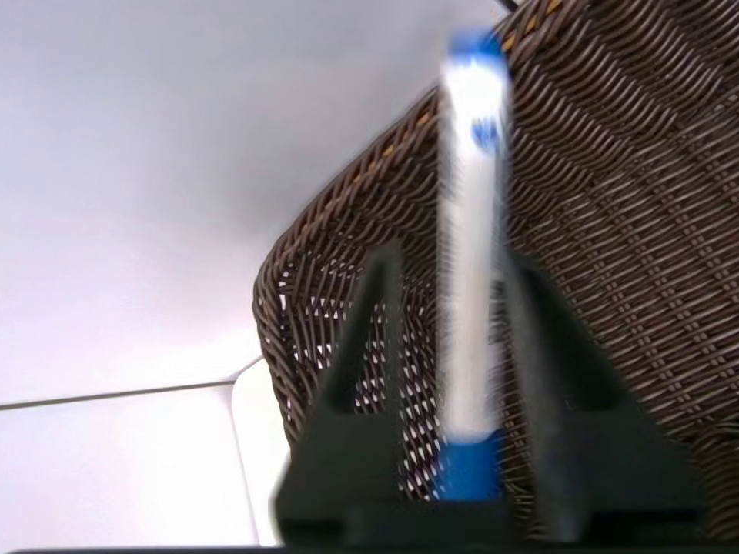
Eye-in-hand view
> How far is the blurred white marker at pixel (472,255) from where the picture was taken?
About 11.4 centimetres
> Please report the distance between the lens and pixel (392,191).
About 22.3 centimetres
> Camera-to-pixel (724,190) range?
About 20.1 centimetres
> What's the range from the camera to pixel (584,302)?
About 24.0 centimetres
